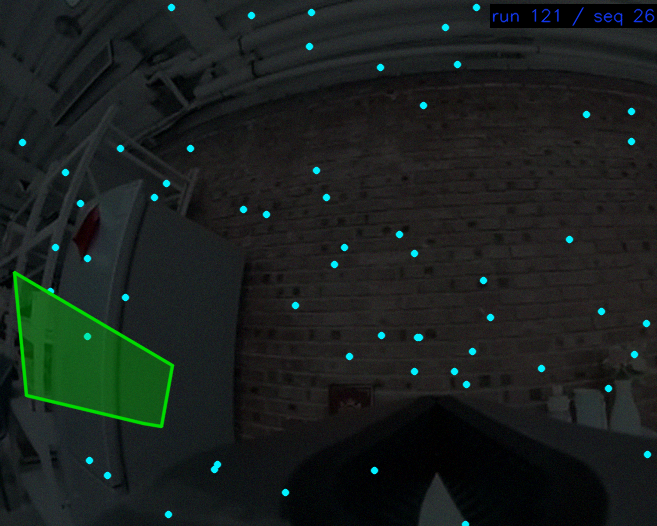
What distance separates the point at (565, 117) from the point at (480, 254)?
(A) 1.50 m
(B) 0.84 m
(B) 0.84 m
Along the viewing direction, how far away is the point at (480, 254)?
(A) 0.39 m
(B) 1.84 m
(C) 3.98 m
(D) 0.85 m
(D) 0.85 m
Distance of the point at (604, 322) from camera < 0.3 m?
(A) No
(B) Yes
(A) No
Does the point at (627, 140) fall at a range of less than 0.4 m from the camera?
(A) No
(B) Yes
(A) No
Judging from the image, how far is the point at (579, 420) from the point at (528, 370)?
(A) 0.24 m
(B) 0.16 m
(A) 0.24 m
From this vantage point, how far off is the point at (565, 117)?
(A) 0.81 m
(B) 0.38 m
(A) 0.81 m
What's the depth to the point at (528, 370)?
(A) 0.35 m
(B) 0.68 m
(B) 0.68 m
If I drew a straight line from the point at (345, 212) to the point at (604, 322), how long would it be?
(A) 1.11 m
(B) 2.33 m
(A) 1.11 m
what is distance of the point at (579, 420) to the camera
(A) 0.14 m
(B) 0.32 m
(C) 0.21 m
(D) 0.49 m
(D) 0.49 m
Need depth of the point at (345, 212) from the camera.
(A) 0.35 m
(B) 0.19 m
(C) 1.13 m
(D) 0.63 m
(C) 1.13 m
